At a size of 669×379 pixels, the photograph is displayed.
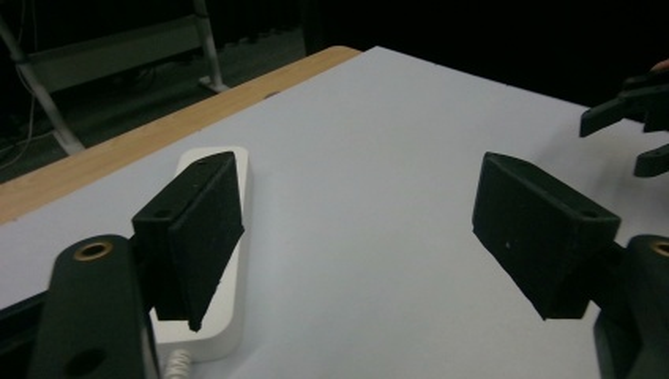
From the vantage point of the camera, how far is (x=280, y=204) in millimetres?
339

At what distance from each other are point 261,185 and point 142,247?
0.948ft

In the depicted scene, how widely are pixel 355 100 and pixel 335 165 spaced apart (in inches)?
6.12

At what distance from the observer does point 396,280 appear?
278 millimetres

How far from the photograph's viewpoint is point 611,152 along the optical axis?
0.41 metres

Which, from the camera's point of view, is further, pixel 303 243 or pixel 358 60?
pixel 358 60

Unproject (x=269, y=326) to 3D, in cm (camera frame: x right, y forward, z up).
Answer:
(-4.8, 24.8, -9.9)

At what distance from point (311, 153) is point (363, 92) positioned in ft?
0.57

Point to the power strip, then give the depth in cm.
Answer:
(212,335), 21.2 cm

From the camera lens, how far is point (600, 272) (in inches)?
2.76

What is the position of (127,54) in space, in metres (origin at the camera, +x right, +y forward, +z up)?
(-0.889, 1.454, 0.579)

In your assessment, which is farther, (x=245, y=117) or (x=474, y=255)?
(x=245, y=117)

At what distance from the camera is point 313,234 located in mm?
312

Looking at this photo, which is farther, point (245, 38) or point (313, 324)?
point (245, 38)

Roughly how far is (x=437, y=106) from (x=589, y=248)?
1.480 feet

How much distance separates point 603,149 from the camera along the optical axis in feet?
1.37

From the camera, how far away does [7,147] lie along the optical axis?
152.2 cm

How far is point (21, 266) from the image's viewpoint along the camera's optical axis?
0.28 m
